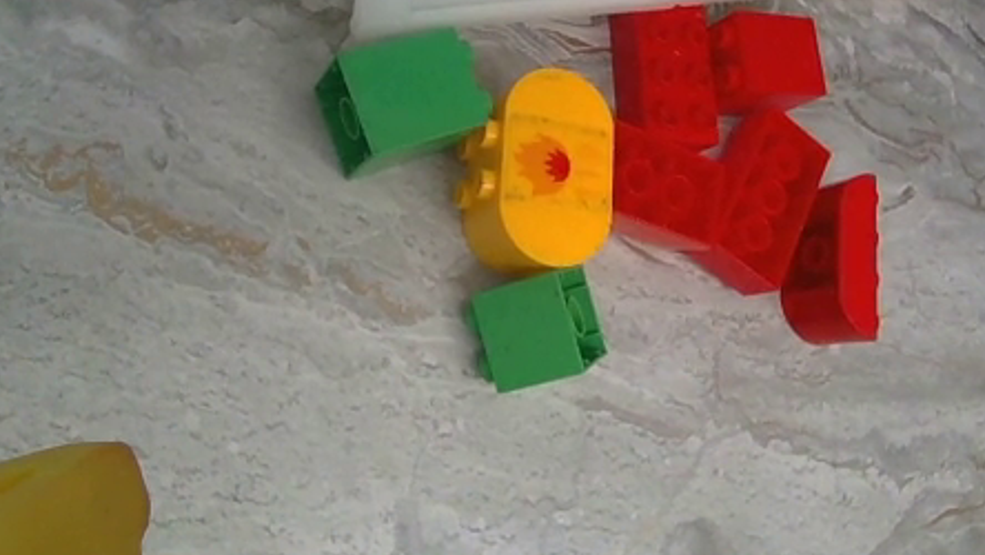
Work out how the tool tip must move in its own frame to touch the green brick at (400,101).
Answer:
left 4.9 cm, then down 2.0 cm, then forward 16.5 cm
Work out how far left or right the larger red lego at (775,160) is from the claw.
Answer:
right 7.6 cm
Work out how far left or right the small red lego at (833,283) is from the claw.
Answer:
right 9.5 cm
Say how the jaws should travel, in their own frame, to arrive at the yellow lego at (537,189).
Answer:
left 1.0 cm, then down 5.0 cm, then forward 16.7 cm
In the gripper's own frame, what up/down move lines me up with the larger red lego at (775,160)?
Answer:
down 6.7 cm
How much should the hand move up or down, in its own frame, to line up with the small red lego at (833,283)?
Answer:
down 10.3 cm
